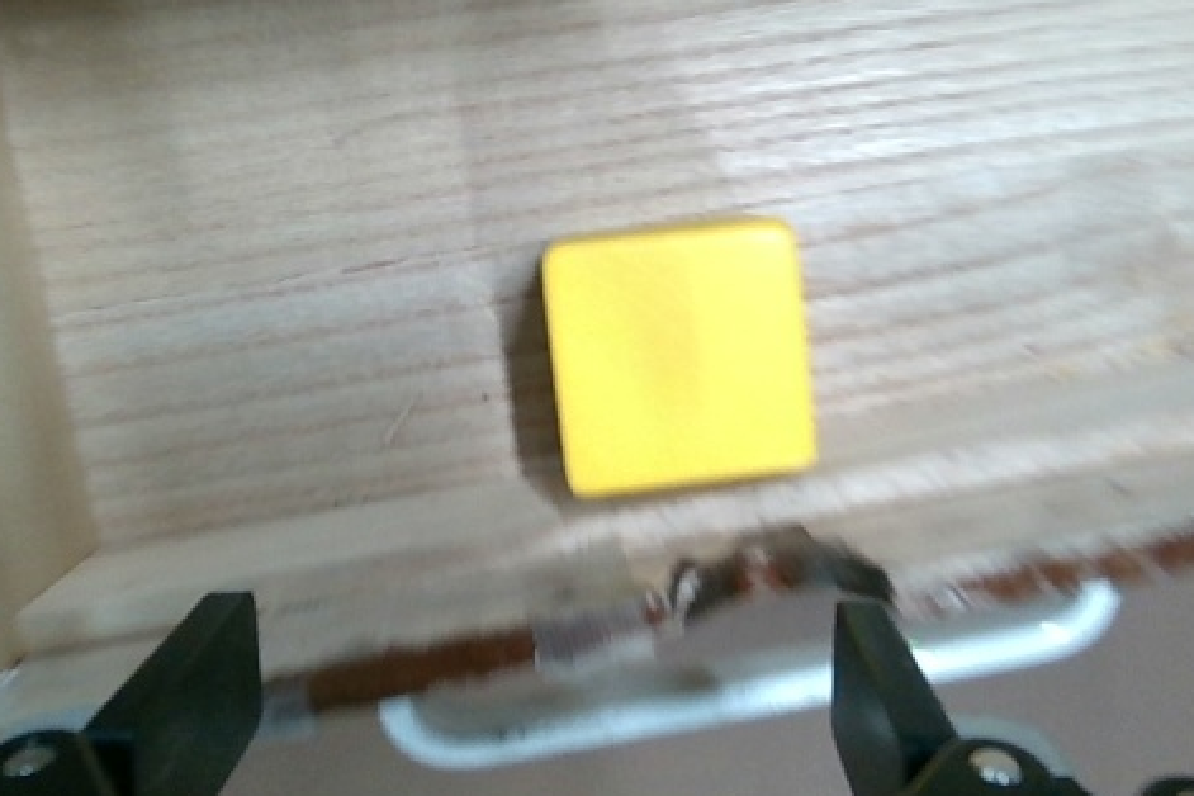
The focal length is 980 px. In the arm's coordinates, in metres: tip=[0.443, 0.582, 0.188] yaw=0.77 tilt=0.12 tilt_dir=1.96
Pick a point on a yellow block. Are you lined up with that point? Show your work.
Yellow block: pixel (673, 320)
Where the gripper would land: (556, 586)
Offset right in the picture ≈ 0.023 m
Offset up in the picture ≈ 0.048 m
Picture right, in the arm's axes = (cos(yaw), sin(yaw)) = (cos(0.77), sin(0.77)) = (0.718, 0.696)
Picture up, in the arm's axes = (-sin(yaw), cos(yaw)) = (-0.696, 0.718)
Move = offset right · picture right + offset up · picture up = 0.023 · (0.718, 0.696) + 0.048 · (-0.696, 0.718) = (-0.017, 0.050) m
Target = tip + move = (0.443, 0.582) + (-0.017, 0.050) = (0.426, 0.632) m
Distance to move = √((-0.017)² + 0.050²) = 0.053 m
Lined up (within 0.02 m)? 0.053 ≥ 0.02, so no
